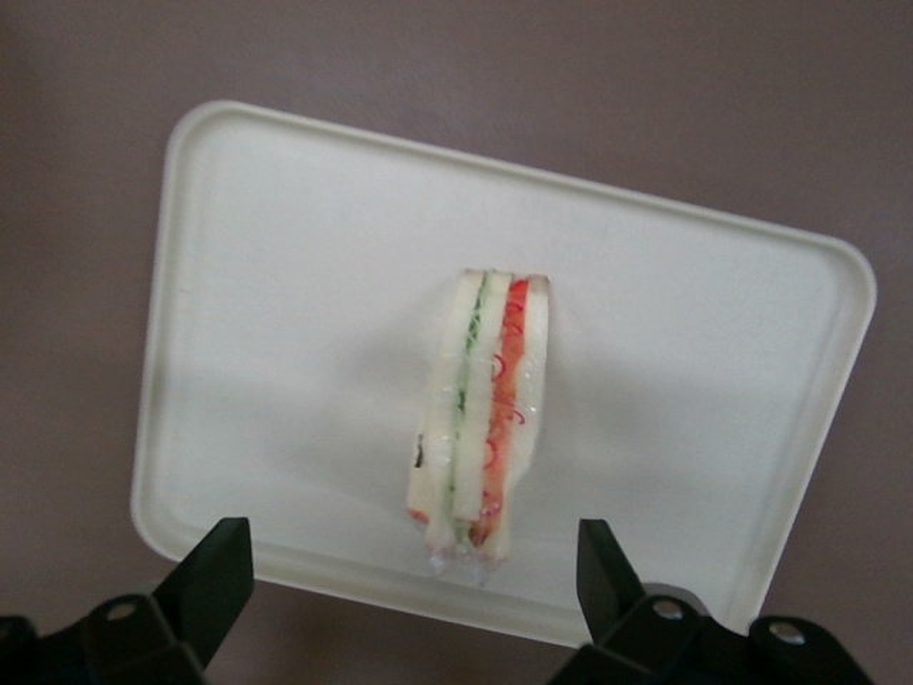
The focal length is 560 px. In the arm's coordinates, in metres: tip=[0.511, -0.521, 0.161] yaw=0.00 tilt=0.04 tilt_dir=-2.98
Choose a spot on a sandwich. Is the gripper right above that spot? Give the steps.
Sandwich: pixel (478, 430)
Spot straight below the gripper: (438, 439)
Offset right in the picture ≈ 0.018 m
Offset up in the picture ≈ 0.005 m
Picture right, in the arm's axes = (cos(yaw), sin(yaw)) = (cos(0.00), sin(0.00)) = (1.000, 0.000)
Picture up, in the arm's axes = (-sin(yaw), cos(yaw)) = (0.000, 1.000)
Move = offset right × picture right + offset up × picture up = 0.018 × (1.000, 0.000) + 0.005 × (0.000, 1.000) = (0.018, 0.005) m
New position = tip + move = (0.511, -0.521) + (0.018, 0.005) = (0.529, -0.516) m
Length of the move = √(0.018² + 0.005²) = 0.019 m
Lined up (within 0.02 m)? 0.019 < 0.02, so yes
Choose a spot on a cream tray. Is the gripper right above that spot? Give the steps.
Cream tray: pixel (287, 358)
Spot straight below the gripper: (438, 439)
Offset right in the picture ≈ -0.092 m
Offset up in the picture ≈ 0.022 m
Picture right, in the arm's axes = (cos(yaw), sin(yaw)) = (cos(0.00), sin(0.00)) = (1.000, 0.000)
Picture up, in the arm's axes = (-sin(yaw), cos(yaw)) = (0.000, 1.000)
Move = offset right × picture right + offset up × picture up = -0.092 × (1.000, 0.000) + 0.022 × (0.000, 1.000) = (-0.092, 0.022) m
New position = tip + move = (0.511, -0.521) + (-0.092, 0.022) = (0.419, -0.499) m
Length of the move = √((-0.092)² + 0.022²) = 0.095 m
Lined up (within 0.02 m)? 0.095 ≥ 0.02, so no
